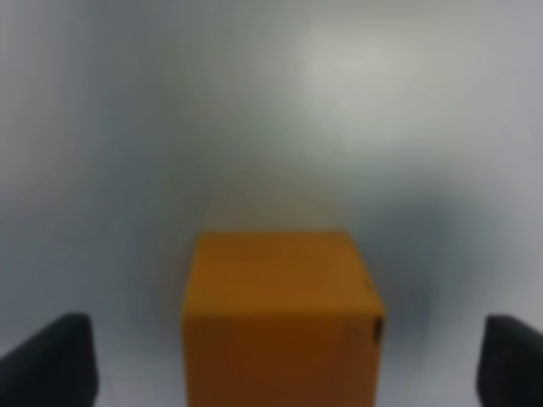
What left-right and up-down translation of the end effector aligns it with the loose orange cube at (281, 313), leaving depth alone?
0.2 cm left and 1.2 cm up
